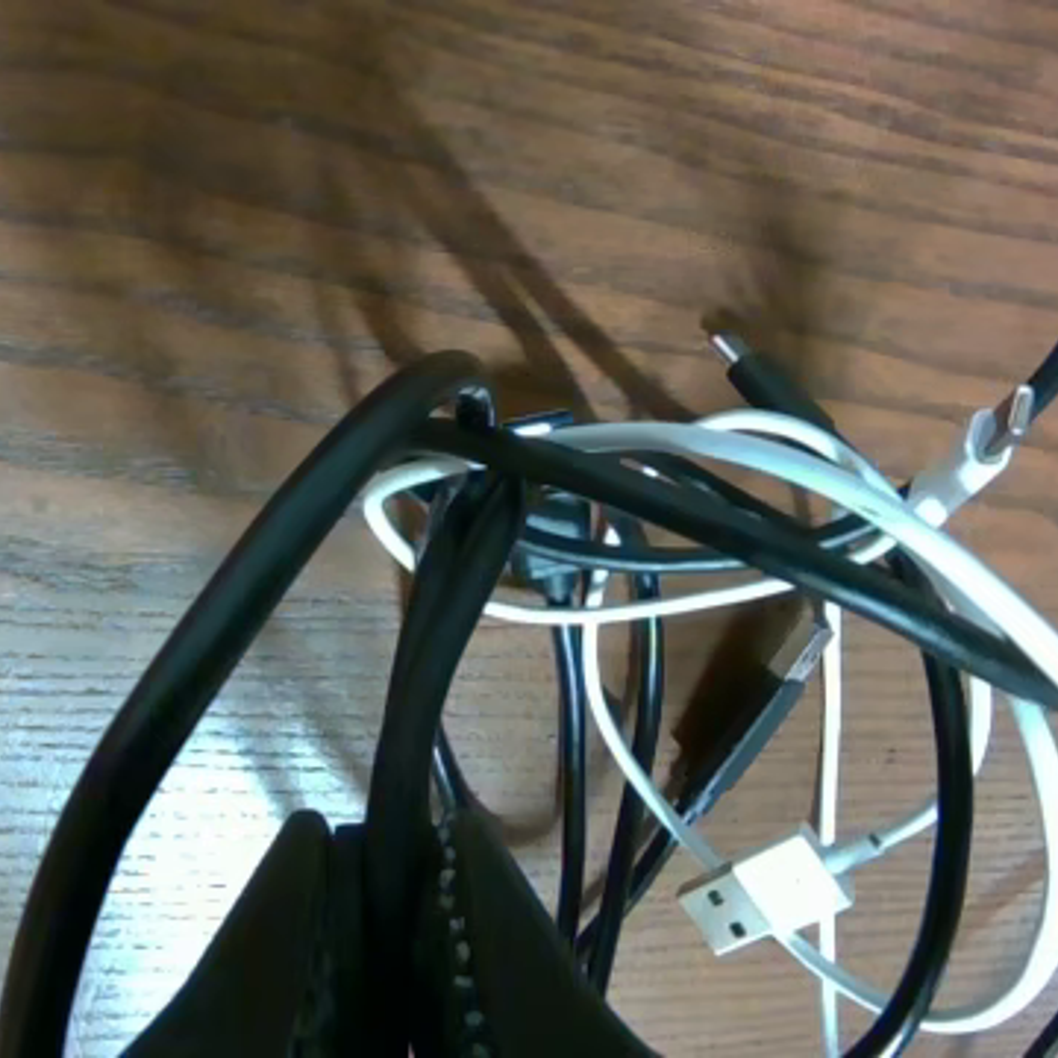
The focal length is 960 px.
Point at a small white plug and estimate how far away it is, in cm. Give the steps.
Location: (774, 894)
Endpoints: (700, 928), (827, 867)
Apparent size = sqrt((827 - 700)**2 + (928 - 867)**2) = 141 px
Real size ~ 2.6 cm
Distance from the camera = focal length * real size / apparent size = 960 * 2.6 / 141 = 17.7 cm
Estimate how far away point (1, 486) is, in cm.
15.5
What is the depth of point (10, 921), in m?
0.173
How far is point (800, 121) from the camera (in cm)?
16.9
